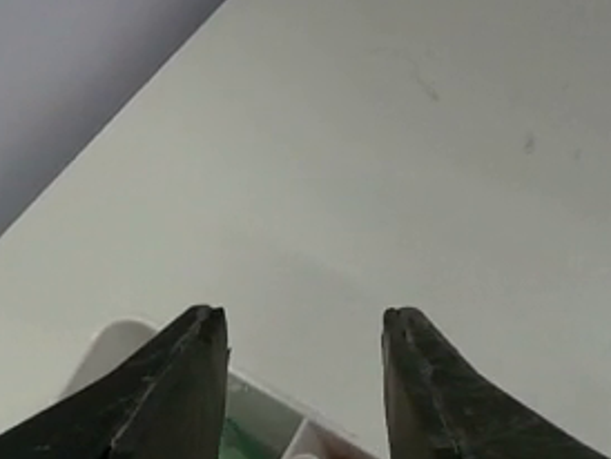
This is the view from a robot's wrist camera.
Q: Please report the distance between the lens and the spot at (447, 23). Use inches. Roughly is fine.
A: 16 inches.
Q: Please give distance of the spot at (545, 393) from the spot at (395, 81). Use inches. Roughly is fine.
A: 6 inches.
Q: Tell me if the spot at (141, 337) is nearer to the camera than 5.8 inches. (yes/no)
A: No.
Q: Distance of the spot at (587, 215) from the lens? Use inches. Roughly is fine.
A: 13 inches.
